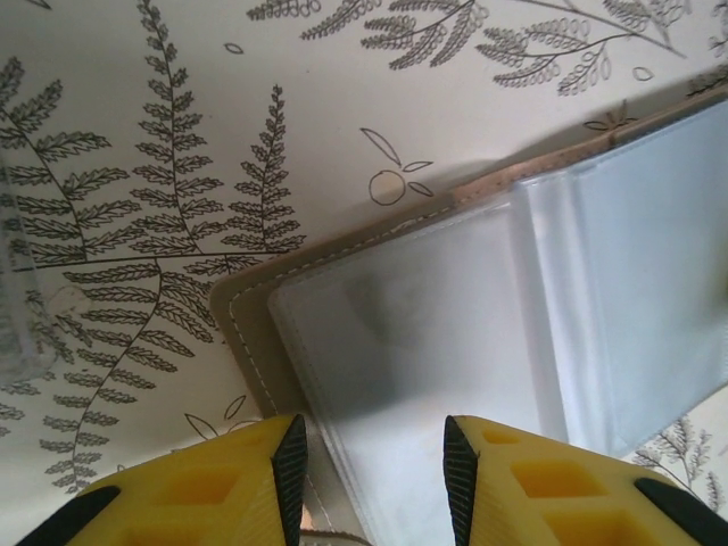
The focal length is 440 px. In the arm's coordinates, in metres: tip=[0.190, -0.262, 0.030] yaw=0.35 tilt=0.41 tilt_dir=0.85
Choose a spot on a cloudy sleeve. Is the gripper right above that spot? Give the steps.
Cloudy sleeve: pixel (420, 342)
Where the gripper would land: (354, 402)
Gap right in the picture ≈ 0.017 m
Gap up in the picture ≈ 0.013 m
Picture right, in the arm's axes = (cos(yaw), sin(yaw)) = (cos(0.35), sin(0.35)) = (0.939, 0.343)
Picture up, in the arm's axes = (-sin(yaw), cos(yaw)) = (-0.343, 0.939)
Move = gap right × picture right + gap up × picture up = 0.017 × (0.939, 0.343) + 0.013 × (-0.343, 0.939) = (0.012, 0.018) m
Target = tip + move = (0.190, -0.262) + (0.012, 0.018) = (0.202, -0.244) m
Length of the move = √(0.012² + 0.018²) = 0.022 m
Lined up (within 0.02 m)? 0.022 ≥ 0.02, so no
